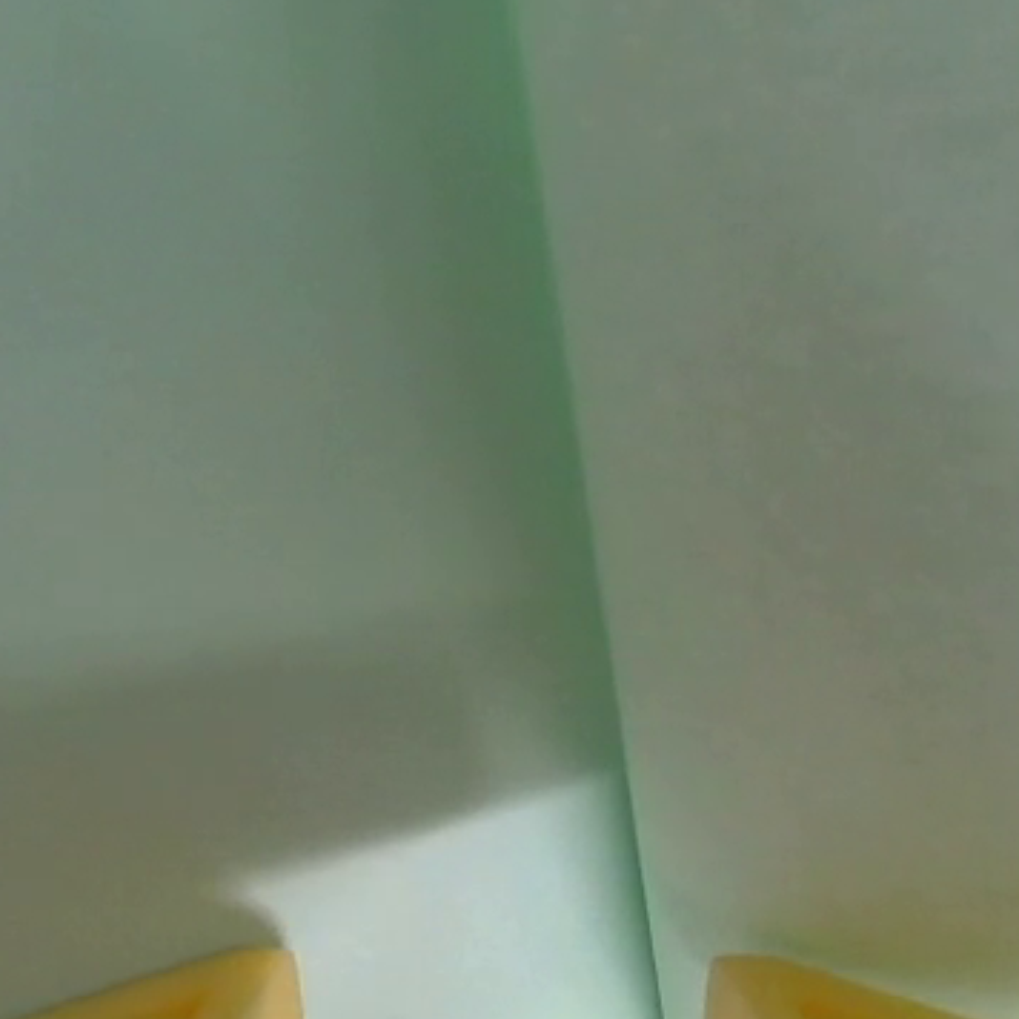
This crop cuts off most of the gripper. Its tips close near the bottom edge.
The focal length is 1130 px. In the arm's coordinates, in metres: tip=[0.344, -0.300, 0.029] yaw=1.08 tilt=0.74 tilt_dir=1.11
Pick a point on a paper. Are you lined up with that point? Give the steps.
Paper: at (153, 239)
Going straight down, the gripper lands at: (417, 933)
Gap right in the picture ~ -0.017 m
Gap up in the picture ~ 0.061 m
Picture right, in the arm's axes = (cos(yaw), sin(yaw)) = (cos(1.08), sin(1.08)) = (0.471, 0.882)
Picture up, in the arm's axes = (-sin(yaw), cos(yaw)) = (-0.882, 0.471)
Move = gap right * picture right + gap up * picture up = -0.017 * (0.471, 0.882) + 0.061 * (-0.882, 0.471) = (-0.062, 0.014) m
Target = tip + move = (0.344, -0.300) + (-0.062, 0.014) = (0.282, -0.286) m
Length of the move = sqrt((-0.062)**2 + 0.014**2) = 0.064 m
Lined up (within 0.02 m)? 0.064 >= 0.02, so no
